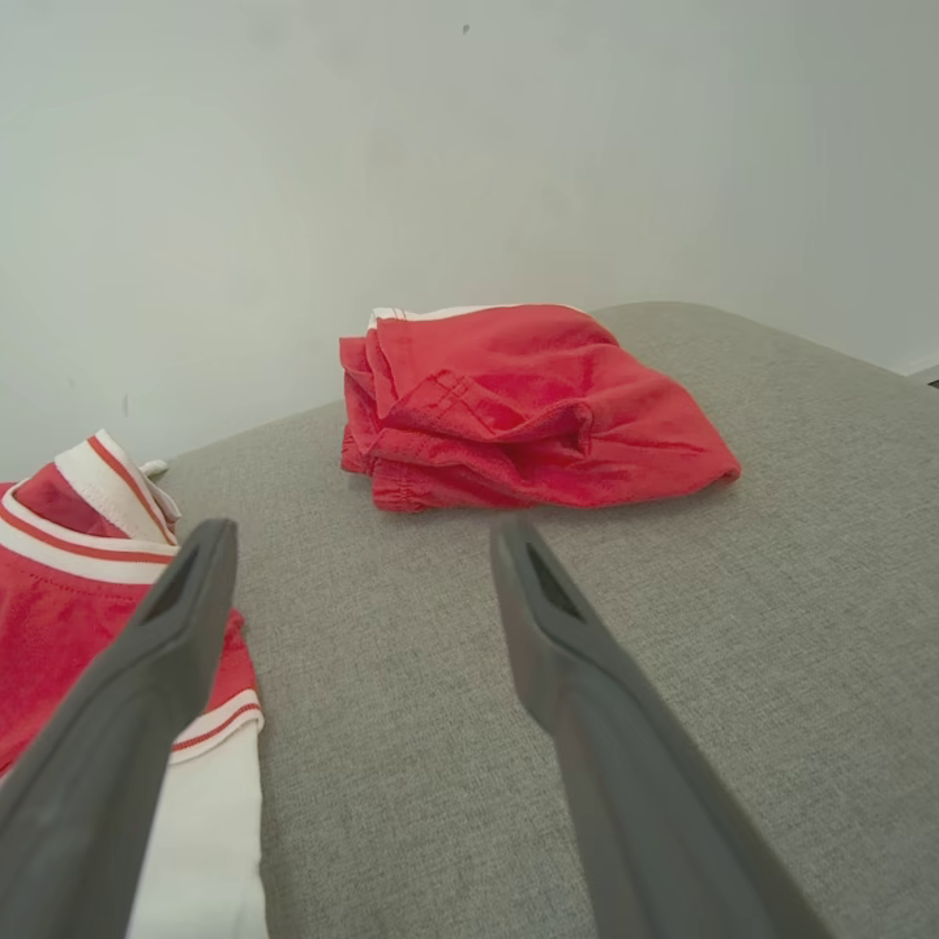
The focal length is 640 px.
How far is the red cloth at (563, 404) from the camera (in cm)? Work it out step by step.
Real size ≈ 15.0 cm
Edges: (347, 410), (694, 402)
Size in the image = √((694 − 347)² + (410 − 402)²) = 347 px
Distance from the camera = focal length × real size ÷ size in the image = 640 × 15.0 ÷ 347 = 27.7 cm
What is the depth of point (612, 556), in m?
0.234
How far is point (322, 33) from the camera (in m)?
0.461
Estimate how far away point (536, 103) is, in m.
0.508
